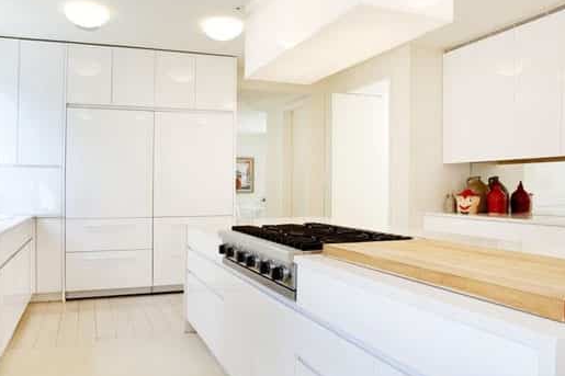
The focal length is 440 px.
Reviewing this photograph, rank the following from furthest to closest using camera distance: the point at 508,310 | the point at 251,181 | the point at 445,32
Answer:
the point at 251,181 > the point at 445,32 > the point at 508,310

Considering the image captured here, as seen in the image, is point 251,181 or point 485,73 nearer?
point 485,73

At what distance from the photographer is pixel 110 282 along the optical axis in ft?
13.8

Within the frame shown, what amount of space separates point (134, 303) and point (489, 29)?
4003 mm

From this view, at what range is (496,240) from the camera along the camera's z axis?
2.01m

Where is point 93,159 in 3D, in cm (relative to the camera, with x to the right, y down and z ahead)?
(-184, -28, 413)

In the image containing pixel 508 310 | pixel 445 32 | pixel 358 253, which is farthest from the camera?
pixel 445 32

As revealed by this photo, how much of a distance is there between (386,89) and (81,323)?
4.23 metres

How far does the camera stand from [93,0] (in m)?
3.14

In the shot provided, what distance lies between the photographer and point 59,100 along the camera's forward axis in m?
4.01

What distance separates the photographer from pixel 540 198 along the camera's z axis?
4016mm

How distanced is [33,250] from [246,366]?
9.18 feet

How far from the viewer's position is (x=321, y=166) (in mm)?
5597

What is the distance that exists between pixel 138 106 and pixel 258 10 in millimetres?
2500

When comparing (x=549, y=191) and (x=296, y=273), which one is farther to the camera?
(x=549, y=191)

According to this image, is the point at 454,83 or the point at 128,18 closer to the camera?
the point at 128,18

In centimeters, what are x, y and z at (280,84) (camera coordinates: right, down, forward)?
(-5, -122, 531)

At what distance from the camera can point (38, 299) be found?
402cm

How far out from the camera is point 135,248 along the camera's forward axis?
4293 millimetres

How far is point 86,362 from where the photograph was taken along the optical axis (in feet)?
8.82

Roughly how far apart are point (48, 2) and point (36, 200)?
5.88 feet

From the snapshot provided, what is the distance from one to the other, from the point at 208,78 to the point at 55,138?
5.43ft

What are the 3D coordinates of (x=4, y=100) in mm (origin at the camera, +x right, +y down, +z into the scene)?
(-2565, -811, 3833)
